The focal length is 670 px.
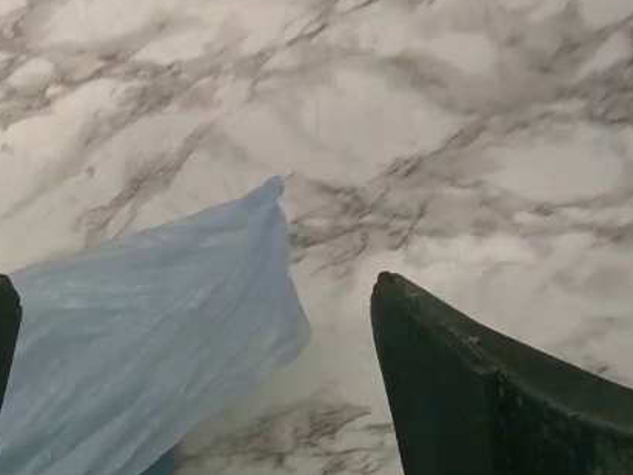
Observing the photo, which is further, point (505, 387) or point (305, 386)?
point (305, 386)

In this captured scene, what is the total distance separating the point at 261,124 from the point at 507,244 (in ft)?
0.60

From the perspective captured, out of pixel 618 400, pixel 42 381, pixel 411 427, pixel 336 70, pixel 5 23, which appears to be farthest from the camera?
pixel 5 23

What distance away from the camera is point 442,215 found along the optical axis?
17.94 inches

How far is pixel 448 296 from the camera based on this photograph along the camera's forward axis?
44.8 cm

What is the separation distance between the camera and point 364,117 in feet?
1.55

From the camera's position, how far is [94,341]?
188 mm

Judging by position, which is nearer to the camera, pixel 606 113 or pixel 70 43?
pixel 606 113

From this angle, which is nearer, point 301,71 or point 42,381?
point 42,381

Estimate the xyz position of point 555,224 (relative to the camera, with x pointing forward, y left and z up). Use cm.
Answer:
(44.7, -14.7, 0.9)

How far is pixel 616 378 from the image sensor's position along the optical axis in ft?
1.41

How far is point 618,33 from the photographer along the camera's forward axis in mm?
460

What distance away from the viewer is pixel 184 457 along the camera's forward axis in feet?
1.49

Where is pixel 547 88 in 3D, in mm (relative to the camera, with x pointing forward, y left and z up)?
(460, -149, 98)

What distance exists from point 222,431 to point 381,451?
0.10 metres

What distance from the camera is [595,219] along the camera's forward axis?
0.44 metres

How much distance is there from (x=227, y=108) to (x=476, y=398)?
1.368 ft

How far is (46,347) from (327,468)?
29.1 cm

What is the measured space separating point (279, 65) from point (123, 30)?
5.21 inches

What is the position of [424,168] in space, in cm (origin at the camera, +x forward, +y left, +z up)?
(46.2, -7.0, 4.6)

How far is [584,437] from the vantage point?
0.07 m

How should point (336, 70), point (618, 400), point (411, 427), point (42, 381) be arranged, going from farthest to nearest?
point (336, 70) > point (42, 381) > point (411, 427) > point (618, 400)

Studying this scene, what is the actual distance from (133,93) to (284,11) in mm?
130
